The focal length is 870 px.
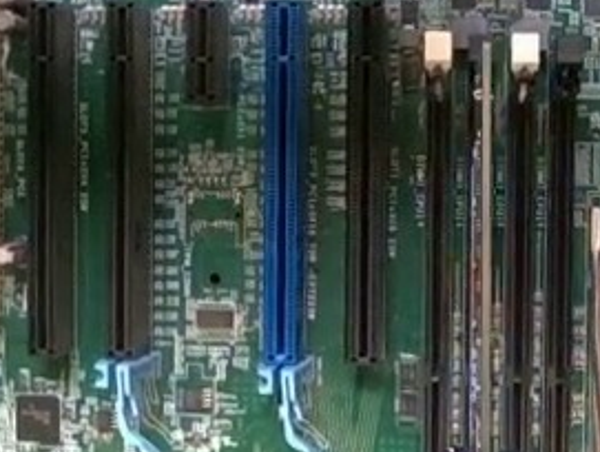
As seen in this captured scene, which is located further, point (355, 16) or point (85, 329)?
point (85, 329)

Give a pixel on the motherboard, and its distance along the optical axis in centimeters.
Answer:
(215, 295), 23.1 centimeters

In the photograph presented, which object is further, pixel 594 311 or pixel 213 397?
pixel 213 397

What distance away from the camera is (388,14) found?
8.70 inches

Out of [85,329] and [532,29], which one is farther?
[85,329]

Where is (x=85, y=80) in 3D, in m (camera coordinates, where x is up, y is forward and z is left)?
(0.038, 0.235, 0.055)

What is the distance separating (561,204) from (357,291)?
0.182ft

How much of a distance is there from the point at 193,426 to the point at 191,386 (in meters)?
0.011

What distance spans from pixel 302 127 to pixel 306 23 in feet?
0.088

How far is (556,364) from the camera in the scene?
0.213m

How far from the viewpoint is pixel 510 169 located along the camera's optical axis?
0.214 metres

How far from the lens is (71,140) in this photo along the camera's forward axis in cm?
23.3

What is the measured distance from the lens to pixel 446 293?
0.716 ft

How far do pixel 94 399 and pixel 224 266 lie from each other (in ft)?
0.164

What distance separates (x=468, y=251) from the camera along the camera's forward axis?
21.7 centimetres

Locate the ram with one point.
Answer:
(481,262)

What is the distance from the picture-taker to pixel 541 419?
214 millimetres

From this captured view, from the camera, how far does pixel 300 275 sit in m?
0.222

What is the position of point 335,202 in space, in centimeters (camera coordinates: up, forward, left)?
(0.6, 22.5, -0.9)
